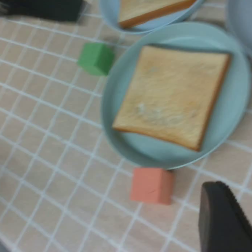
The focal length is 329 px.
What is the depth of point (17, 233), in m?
0.480
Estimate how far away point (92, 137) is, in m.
0.465
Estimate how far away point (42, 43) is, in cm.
59.6
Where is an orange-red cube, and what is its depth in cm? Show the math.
Location: (151, 184)
Edge pixels: (132, 183), (173, 188)
Span in pixels = sqrt((173 - 132)**2 + (188 - 183)**2) = 41 px
Real span ~ 4.7 cm
Depth = focal length * real span / span in pixels = 329 * 4.7 / 41 = 37.7 cm
